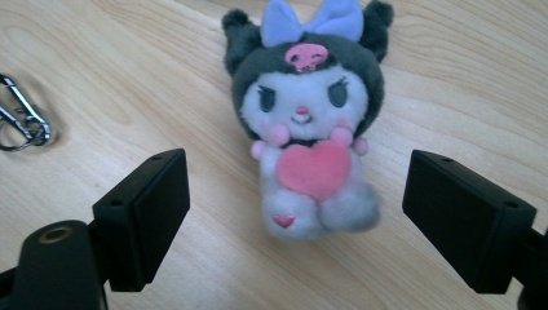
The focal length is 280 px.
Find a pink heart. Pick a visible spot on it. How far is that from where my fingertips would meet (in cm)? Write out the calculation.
Where the fingertips would meet: pixel (295, 171), depth: about 11.2 cm
Pink heart: pixel (313, 169), depth: about 11.2 cm
Forward = object depth - fingertip depth = 11.2 - 11.2 = 0.0 cm
Right of the fingertips: about 0.7 cm
Down from the fingertips: about -0.1 cm
Total distance = sqrt(forward^2 + right^2 + down^2) = sqrt(0.0^2 + 0.7^2 + (-0.1)^2) = 0.7 cm
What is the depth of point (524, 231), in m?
0.06
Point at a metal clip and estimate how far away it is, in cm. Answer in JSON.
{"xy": [31, 125], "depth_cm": 16.1}
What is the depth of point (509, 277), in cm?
6.8
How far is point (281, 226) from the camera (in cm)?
11.4
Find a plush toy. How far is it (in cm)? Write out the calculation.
Position in the image: (303, 67)
Opposite edges: (307, 23), (307, 238)
Apparent span = 238 - 23 = 215 px
Real span: about 10.0 cm
Distance from the camera = focal length * real span / apparent span = 280 * 10.0 / 215 = 13.0 cm
